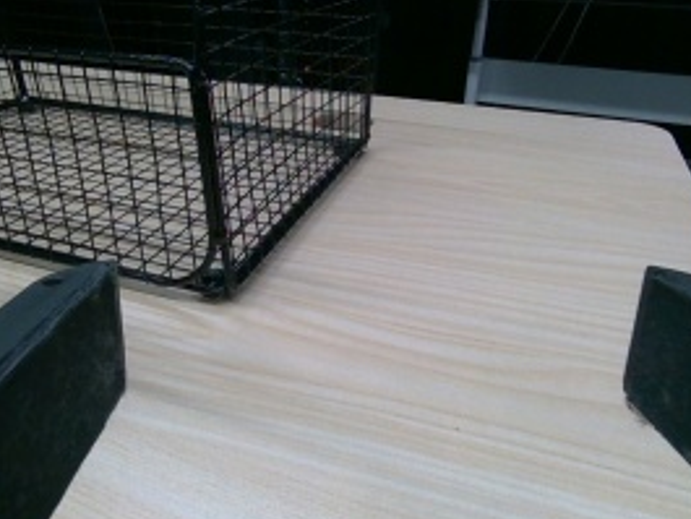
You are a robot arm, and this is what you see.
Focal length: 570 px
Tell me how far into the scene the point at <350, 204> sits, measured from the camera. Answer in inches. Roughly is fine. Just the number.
13
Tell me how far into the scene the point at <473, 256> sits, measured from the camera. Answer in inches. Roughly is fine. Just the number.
11
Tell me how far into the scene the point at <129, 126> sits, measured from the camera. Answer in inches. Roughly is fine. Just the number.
17
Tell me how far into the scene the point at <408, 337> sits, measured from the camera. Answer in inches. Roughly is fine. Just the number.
9
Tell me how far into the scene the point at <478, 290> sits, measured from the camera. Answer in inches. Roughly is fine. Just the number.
11
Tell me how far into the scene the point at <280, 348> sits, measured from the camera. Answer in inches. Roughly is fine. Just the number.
9
